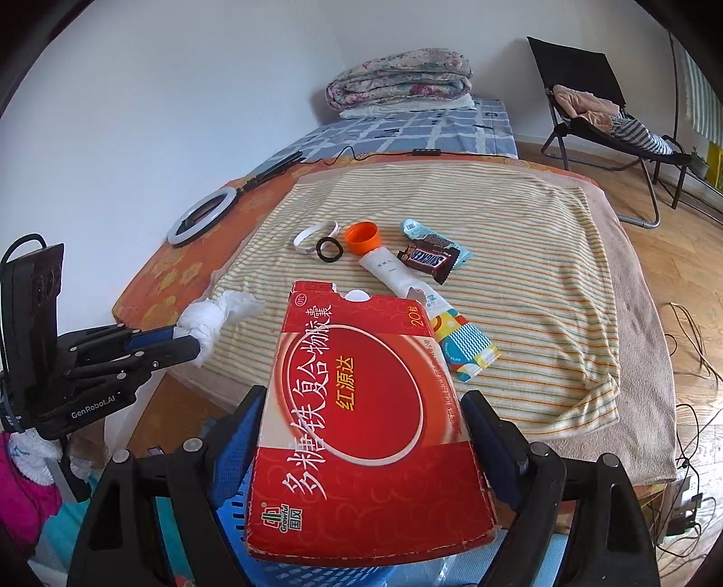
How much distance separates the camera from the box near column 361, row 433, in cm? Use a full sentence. The box near column 361, row 433 has a depth from the camera of 9.1cm.
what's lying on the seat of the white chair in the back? The chair is black; there are clothes or fabric on it.
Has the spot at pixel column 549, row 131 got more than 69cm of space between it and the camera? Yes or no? yes
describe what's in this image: A black gripper holds a red medicine box above a blue basket, with a striped cloth holding small items, a second gripper on the left, and a bed and folding chair in the background.
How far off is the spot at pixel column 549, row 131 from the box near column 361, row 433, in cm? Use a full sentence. A string stretched from the box near column 361, row 433 to the spot at pixel column 549, row 131 would measure 194.5cm.
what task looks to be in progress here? The gripper is holding a red box over a blue basket, probably moving it to or from the striped cloth.
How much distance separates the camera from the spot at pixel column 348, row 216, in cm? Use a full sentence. As far as I can tell, the spot at pixel column 348, row 216 is 42.3cm from the camera.
